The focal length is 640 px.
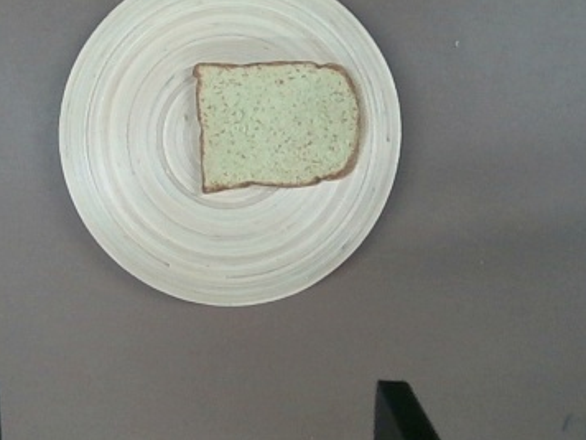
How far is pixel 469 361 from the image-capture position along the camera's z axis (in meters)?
0.646

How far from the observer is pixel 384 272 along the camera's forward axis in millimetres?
630

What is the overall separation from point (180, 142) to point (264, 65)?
10.5 cm

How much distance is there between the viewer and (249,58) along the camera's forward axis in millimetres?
569

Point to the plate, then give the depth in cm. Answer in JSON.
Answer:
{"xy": [140, 172], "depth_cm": 57.9}

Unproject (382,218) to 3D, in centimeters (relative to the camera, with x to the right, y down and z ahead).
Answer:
(8.4, -0.2, 62.3)

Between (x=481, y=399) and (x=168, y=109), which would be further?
(x=481, y=399)

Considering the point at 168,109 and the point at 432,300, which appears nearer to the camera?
the point at 168,109

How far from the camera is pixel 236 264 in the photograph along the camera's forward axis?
0.588 metres

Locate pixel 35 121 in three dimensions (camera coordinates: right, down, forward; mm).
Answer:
(-247, -94, 586)

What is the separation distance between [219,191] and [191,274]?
0.080 meters

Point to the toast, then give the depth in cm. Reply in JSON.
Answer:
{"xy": [279, 126], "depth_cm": 56.3}

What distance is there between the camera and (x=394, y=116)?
565mm

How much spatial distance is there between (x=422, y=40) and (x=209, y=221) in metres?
0.261

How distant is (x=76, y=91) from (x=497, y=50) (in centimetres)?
39.1

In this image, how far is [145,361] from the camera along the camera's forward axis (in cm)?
62.5

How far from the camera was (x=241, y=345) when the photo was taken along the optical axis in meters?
0.630

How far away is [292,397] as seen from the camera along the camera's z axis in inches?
25.19

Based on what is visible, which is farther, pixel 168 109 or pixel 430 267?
pixel 430 267
